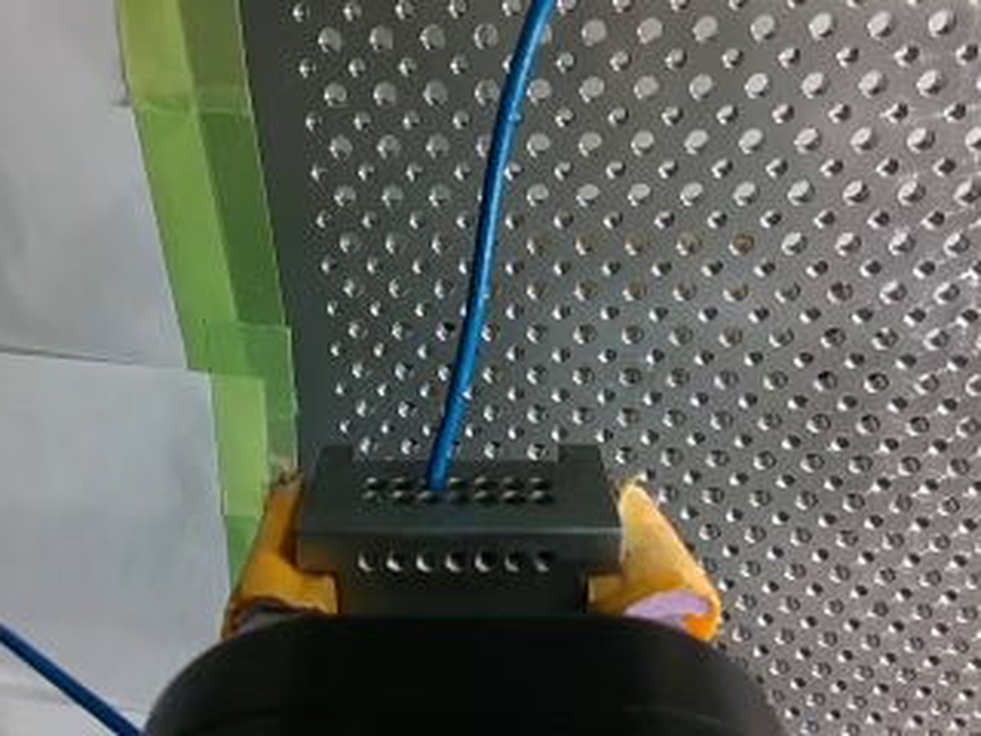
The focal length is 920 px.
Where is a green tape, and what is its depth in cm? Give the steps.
Pixel: (206, 231)
Opposite edges: (175, 295), (278, 279)
Span in the image = sqrt((278 - 175)**2 + (295 - 279)**2) = 104 px
Physical span ~ 4.9 cm
Depth = focal length * physical span / span in the image = 920 * 4.9 / 104 = 43.3 cm
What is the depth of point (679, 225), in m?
0.37
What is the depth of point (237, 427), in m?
0.44
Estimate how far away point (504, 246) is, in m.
0.38
